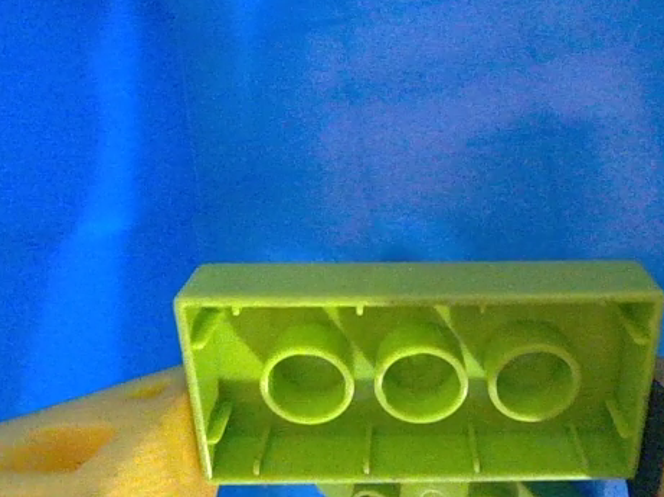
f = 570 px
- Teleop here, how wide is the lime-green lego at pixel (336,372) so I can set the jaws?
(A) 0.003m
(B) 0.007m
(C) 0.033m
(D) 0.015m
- (C) 0.033m
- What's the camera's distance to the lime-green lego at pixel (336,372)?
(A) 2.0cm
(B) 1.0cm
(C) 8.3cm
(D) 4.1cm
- (C) 8.3cm
